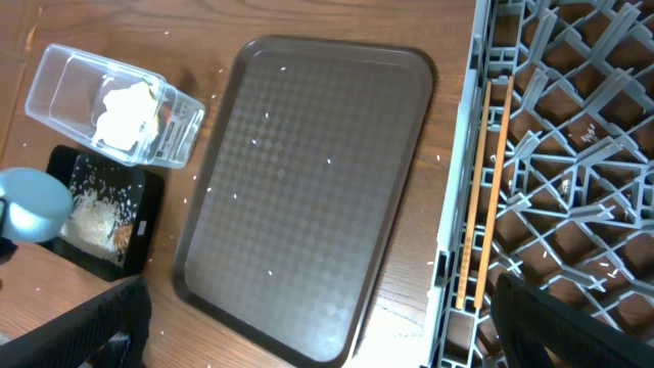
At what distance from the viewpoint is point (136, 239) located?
518mm

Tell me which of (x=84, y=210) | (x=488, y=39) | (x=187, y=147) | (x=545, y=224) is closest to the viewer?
(x=545, y=224)

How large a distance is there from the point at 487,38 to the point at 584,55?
9.3cm

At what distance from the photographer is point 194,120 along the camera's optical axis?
513 millimetres

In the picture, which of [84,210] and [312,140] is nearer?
[312,140]

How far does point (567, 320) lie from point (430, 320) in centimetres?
22.1

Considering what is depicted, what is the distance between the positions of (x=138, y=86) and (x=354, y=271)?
45.3 cm

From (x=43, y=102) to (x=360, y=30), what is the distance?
565 millimetres

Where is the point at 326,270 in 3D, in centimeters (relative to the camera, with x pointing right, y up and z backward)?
(0.3, -11.0, -41.4)

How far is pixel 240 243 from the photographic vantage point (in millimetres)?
469

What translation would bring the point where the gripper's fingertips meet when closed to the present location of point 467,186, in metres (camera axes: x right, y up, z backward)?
(0.143, 0.031, -0.235)

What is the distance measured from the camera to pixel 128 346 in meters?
0.083

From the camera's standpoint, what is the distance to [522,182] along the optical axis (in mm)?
335

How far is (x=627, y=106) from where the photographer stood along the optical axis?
0.314 metres

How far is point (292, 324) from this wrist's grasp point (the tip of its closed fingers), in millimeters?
360

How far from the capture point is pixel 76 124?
1.968 ft

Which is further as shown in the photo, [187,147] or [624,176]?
[187,147]

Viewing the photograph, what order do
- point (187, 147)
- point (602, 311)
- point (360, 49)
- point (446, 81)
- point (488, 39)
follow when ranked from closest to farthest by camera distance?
point (602, 311), point (488, 39), point (446, 81), point (360, 49), point (187, 147)

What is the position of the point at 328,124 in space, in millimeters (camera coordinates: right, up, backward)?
(6, 77, -441)

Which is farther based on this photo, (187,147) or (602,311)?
(187,147)

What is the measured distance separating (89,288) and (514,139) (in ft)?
2.306

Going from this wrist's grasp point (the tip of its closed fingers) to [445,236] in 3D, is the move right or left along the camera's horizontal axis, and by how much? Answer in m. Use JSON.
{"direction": "right", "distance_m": 0.101}

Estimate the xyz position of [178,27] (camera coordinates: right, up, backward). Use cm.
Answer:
(-26.0, 27.7, -58.9)

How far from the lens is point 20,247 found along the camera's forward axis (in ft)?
2.250

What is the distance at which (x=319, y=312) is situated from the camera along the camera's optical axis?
41.0cm

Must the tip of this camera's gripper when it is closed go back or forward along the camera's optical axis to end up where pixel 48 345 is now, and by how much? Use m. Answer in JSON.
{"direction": "back", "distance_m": 0.033}

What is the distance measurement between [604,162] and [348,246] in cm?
27.0
